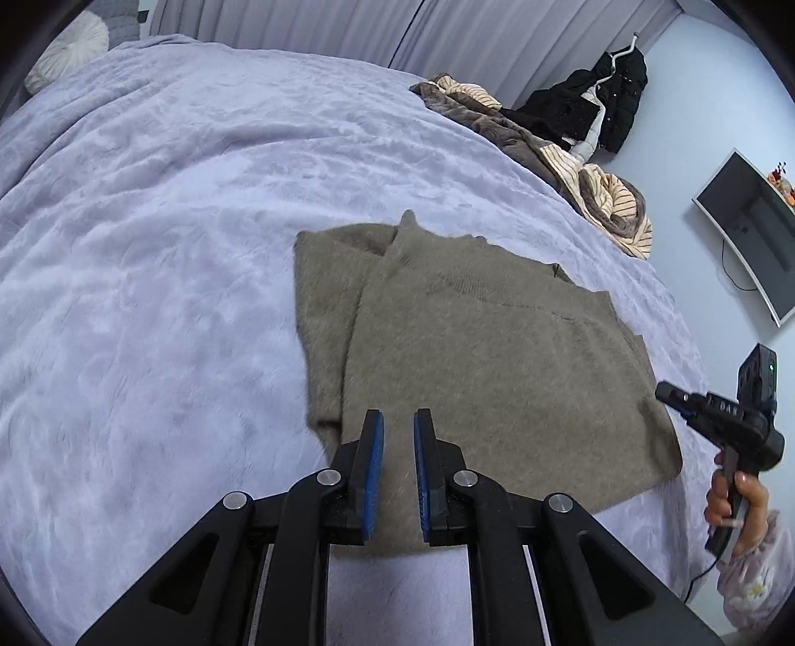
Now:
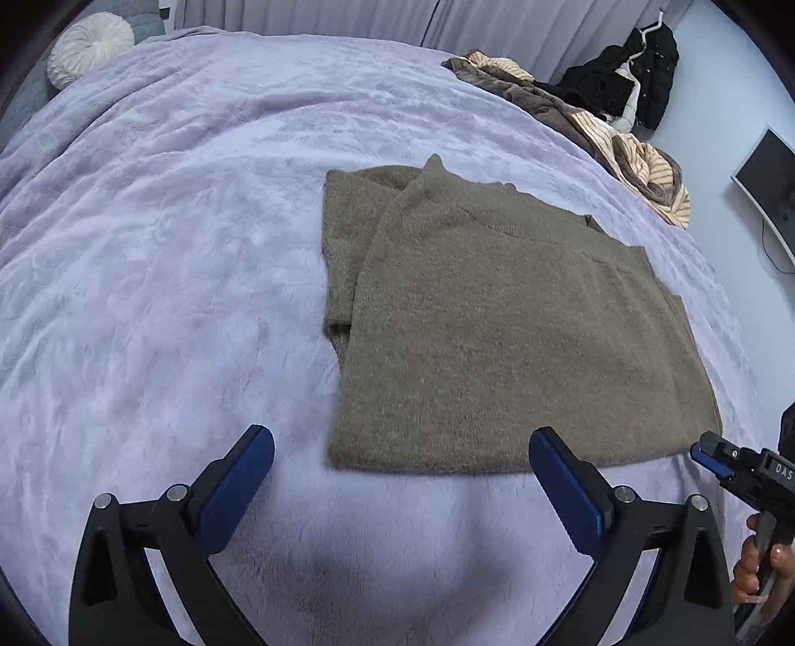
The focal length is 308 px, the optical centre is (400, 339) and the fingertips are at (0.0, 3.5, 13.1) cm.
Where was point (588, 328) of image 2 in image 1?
[558, 396]
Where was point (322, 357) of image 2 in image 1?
[309, 451]
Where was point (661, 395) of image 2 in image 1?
[626, 442]
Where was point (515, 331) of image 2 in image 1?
[491, 412]
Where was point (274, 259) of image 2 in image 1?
[249, 342]
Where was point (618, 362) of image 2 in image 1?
[585, 423]
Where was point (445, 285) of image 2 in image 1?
[426, 370]
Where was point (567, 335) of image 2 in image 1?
[539, 408]
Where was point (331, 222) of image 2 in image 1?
[306, 296]
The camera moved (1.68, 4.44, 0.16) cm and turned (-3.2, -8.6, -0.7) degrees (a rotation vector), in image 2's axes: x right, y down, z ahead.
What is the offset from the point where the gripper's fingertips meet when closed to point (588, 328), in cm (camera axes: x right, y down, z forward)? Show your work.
Same point in image 1: (558, 396)
Lens distortion: too large to triangulate
Depth ≈ 20.4 cm
Right of the camera ≈ 14.4 cm
Down from the camera ≈ -0.9 cm
Offset = (right, down, depth) − fingertips = (14.4, -0.9, 20.4) − (0.0, 3.5, 13.1) = (14.4, -4.4, 7.3) cm
If I closed now, would that point be between the fingertips? no
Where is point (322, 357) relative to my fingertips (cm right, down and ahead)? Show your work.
Same point in image 1: (309, 451)
Lens distortion: too large to triangulate
Depth ≈ 16.7 cm
Right of the camera = (x − centre x) × depth / focal length = (322 − 400) × 16.7 / 308 = -4.2 cm
Down from the camera = (y − centre y) × depth / focal length = (357 − 339) × 16.7 / 308 = 1.0 cm
Offset = (right, down, depth) − fingertips = (-4.2, 1.0, 16.7) − (0.0, 3.5, 13.1) = (-4.2, -2.5, 3.6) cm
If I closed now, would that point be between the fingertips? no
